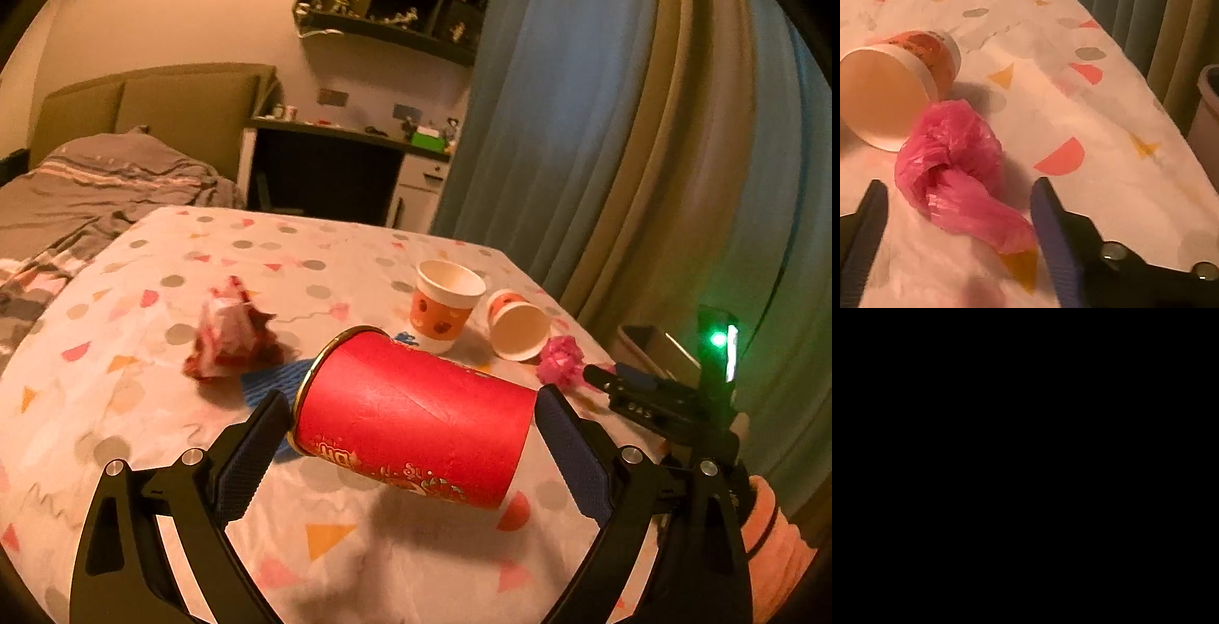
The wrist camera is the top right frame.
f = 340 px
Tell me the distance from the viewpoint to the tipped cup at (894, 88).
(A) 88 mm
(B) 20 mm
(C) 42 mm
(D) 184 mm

D

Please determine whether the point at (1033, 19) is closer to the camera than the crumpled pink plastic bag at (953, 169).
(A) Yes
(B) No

B

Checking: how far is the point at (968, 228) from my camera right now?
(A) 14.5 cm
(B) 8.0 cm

A

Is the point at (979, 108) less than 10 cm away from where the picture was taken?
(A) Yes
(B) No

B

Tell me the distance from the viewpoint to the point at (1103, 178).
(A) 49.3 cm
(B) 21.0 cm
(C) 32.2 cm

B

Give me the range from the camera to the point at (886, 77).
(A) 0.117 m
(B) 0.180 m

B

